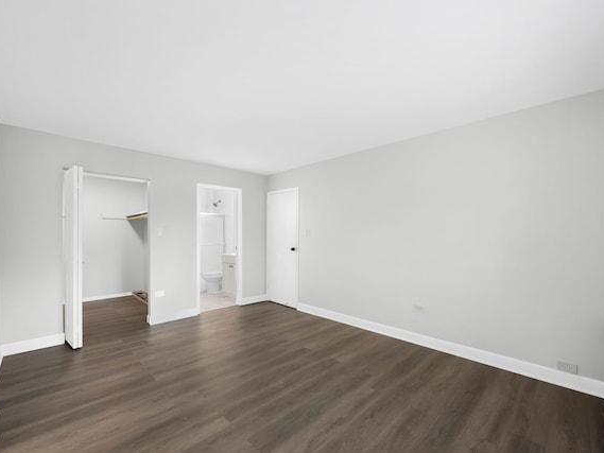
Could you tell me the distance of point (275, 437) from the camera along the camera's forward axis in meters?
1.82

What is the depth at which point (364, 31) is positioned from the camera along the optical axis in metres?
1.70

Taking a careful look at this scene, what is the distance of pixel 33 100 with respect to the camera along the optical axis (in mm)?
2448

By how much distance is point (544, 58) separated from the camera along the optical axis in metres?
2.01

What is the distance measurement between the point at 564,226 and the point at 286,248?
379 cm

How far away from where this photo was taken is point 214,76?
2.15 m

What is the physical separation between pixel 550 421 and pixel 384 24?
2.95 m

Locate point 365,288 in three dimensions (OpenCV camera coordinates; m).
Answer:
(0.91, 0.88, 4.01)

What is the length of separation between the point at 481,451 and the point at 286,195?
427 cm

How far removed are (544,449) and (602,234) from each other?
1.77 m

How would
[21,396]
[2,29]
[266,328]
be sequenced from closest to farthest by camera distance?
[2,29] → [21,396] → [266,328]

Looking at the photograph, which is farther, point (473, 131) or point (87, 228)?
point (87, 228)

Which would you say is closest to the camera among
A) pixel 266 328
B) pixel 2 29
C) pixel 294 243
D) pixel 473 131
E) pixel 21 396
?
pixel 2 29

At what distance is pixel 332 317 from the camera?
441 centimetres

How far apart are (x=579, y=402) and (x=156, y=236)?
497cm

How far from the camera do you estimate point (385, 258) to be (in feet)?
12.4

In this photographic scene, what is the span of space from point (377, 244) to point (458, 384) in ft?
5.96

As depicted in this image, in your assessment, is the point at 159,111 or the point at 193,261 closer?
the point at 159,111

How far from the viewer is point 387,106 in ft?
8.89

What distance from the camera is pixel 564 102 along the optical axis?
2595 millimetres

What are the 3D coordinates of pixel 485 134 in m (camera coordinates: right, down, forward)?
(1.94, -0.98, 3.01)

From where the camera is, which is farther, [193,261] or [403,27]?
[193,261]

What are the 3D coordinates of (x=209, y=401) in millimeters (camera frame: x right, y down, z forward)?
(-743, 1403, 2194)
